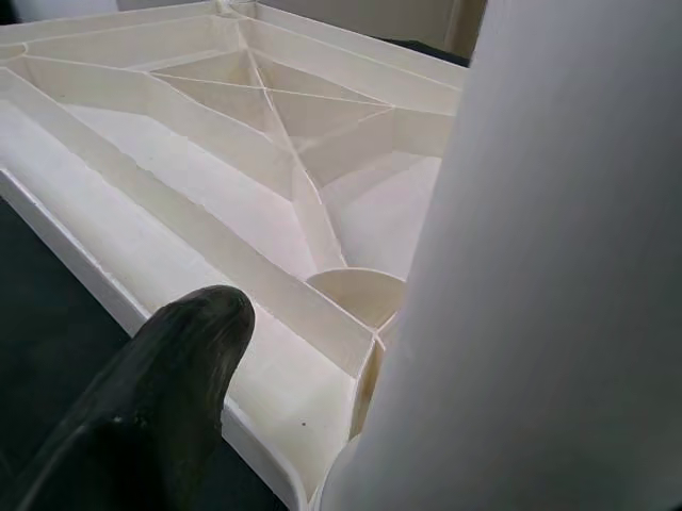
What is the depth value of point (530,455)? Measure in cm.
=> Around 6.7 cm.
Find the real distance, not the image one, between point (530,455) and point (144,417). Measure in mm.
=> 57 mm or so.
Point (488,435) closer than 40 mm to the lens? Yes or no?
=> No.
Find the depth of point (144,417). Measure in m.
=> Estimated at 0.057 m.
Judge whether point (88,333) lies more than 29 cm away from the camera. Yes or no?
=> No.
